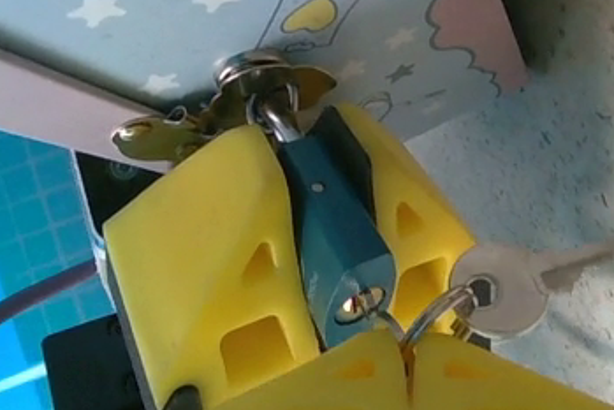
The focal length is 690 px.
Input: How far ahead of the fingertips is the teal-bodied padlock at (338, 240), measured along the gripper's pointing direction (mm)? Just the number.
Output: 10
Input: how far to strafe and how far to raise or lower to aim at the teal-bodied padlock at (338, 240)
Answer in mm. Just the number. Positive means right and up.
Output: [-10, 14]
